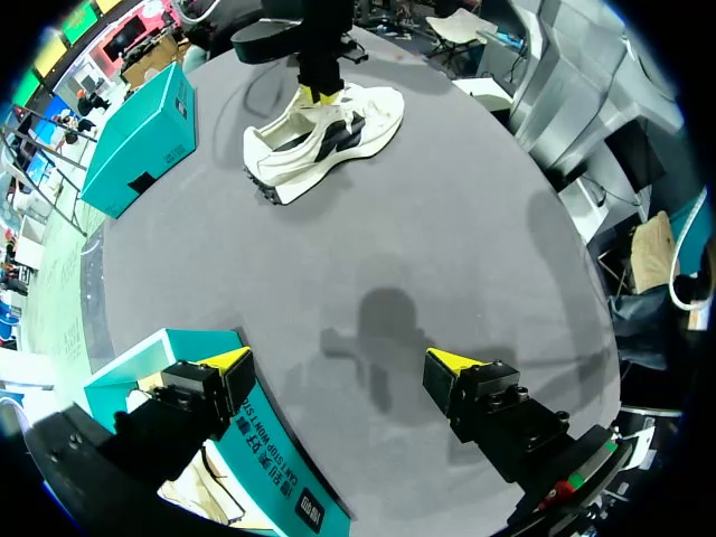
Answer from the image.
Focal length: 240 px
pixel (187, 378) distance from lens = 6 cm
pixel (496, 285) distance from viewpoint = 29 cm
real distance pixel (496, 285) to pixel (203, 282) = 44 cm
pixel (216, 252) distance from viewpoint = 33 cm
